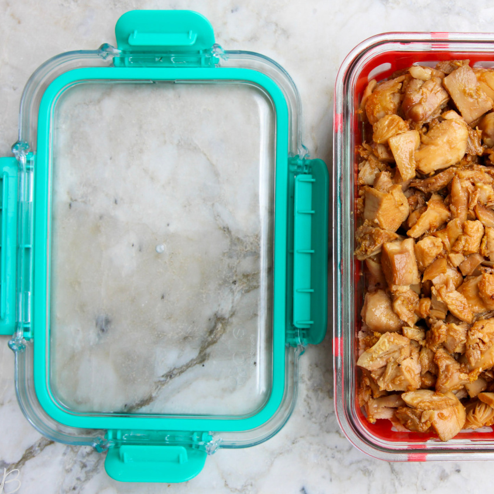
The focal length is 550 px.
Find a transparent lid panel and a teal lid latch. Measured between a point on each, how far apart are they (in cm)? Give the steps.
Transparent lid panel: pixel (161, 247), depth ≈ 29.2 cm
Teal lid latch: pixel (309, 251), depth ≈ 28.3 cm
Difference in the image plane ≈ 8.0 cm
Depth difference = 29.2 − 28.3 = 0.9 cm
Total distance = √(difference in the image plane² + depth difference²) = √(8.0² + 0.9²) = 8.1 cm
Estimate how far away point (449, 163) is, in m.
0.26
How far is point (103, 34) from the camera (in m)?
0.30
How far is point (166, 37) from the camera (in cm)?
28.3
